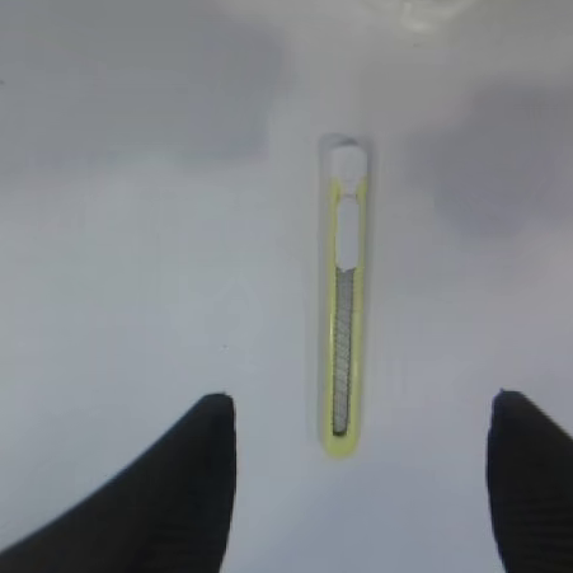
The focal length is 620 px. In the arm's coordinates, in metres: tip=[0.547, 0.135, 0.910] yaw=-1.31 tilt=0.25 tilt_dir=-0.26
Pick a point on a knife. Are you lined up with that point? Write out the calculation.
Knife: pixel (344, 300)
Where the gripper would land: (316, 297)
Offset right in the image ~ 0.011 m
Offset up in the image ~ -0.001 m
Image right, in the arm's axes = (cos(yaw), sin(yaw)) = (cos(-1.31), sin(-1.31)) = (0.258, -0.966)
Image up, in the arm's axes = (-sin(yaw), cos(yaw)) = (0.966, 0.258)
Move = offset right * image right + offset up * image up = 0.011 * (0.258, -0.966) + (-0.001) * (0.966, 0.258) = (0.002, -0.011) m
New position = tip + move = (0.547, 0.135) + (0.002, -0.011) = (0.549, 0.124) m
Distance to move = sqrt(0.002**2 + (-0.011)**2) = 0.011 m
Lined up (within 0.02 m)? 0.011 < 0.02, so yes
